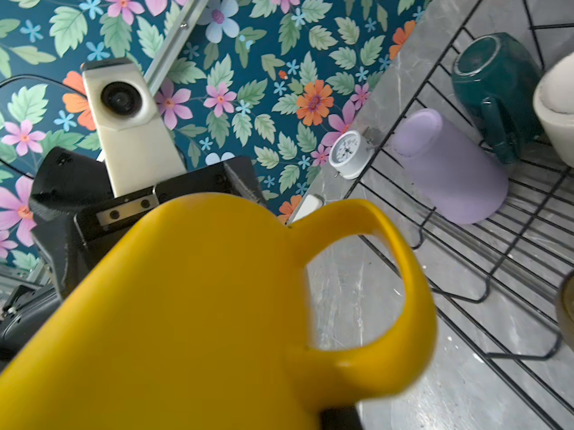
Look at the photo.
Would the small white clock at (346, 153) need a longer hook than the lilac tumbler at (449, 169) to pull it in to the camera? Yes.
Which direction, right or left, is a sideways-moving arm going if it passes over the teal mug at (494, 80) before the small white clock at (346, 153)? Left.
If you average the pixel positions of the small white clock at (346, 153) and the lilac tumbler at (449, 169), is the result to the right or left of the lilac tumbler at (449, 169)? Left.
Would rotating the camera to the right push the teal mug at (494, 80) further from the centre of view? No.
